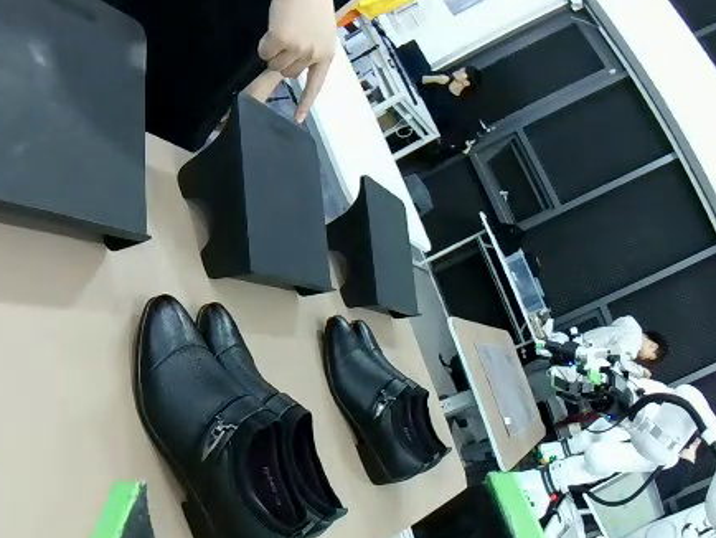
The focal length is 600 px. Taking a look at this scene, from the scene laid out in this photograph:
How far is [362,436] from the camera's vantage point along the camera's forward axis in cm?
84.8

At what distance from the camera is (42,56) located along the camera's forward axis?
0.449 meters

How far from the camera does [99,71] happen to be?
51.3cm

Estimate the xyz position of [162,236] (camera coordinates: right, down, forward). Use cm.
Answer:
(-22.5, -4.0, 66.6)

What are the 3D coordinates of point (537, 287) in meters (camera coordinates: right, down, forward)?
(1.546, 0.145, 5.014)

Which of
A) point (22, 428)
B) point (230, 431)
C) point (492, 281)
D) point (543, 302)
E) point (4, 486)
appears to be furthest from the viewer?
point (492, 281)

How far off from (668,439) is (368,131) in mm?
1248

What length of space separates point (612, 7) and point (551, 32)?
0.700m

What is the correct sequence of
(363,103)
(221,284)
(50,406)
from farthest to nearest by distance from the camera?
(363,103) > (221,284) > (50,406)

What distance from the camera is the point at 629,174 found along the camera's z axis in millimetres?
4834

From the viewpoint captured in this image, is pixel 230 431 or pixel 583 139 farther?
pixel 583 139

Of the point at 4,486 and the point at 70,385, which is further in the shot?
the point at 70,385

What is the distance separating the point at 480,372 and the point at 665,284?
10.196 feet

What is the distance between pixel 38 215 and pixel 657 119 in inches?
211.80

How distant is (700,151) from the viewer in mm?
4328

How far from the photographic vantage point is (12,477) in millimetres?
362

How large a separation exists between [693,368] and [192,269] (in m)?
4.746

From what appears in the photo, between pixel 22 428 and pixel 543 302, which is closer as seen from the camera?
pixel 22 428

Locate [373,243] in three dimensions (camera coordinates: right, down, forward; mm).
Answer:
(28, -46, 1060)

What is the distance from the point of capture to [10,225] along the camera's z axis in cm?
46.5

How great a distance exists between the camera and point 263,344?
0.759 metres

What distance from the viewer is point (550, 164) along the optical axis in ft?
17.131

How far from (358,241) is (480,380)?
4.343 feet
